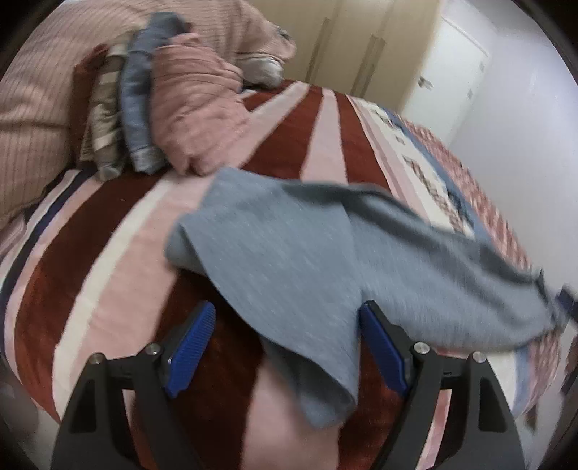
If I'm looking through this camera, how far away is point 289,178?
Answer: 25.9 cm
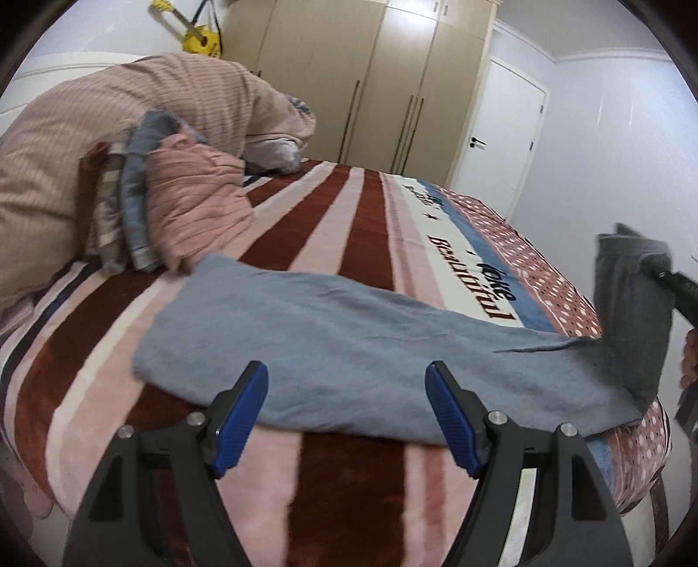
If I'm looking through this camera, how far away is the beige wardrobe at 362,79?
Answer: 150.6 cm
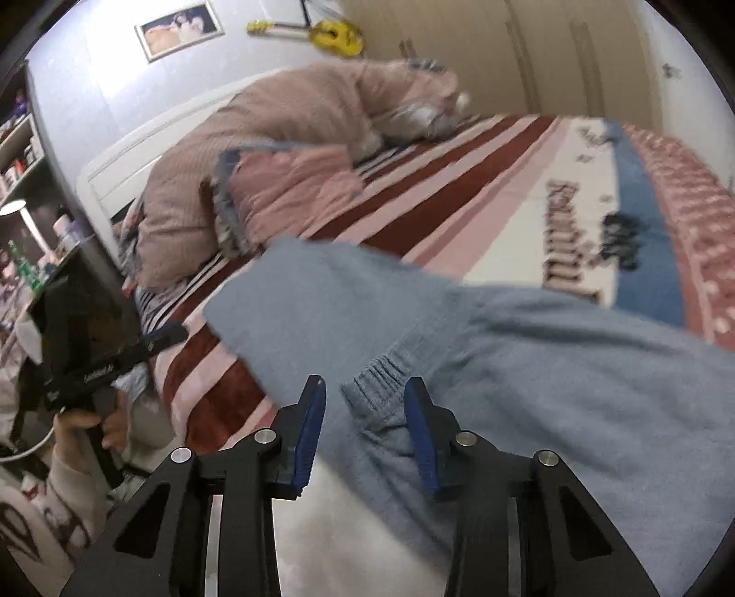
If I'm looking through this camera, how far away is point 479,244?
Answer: 28.1 cm
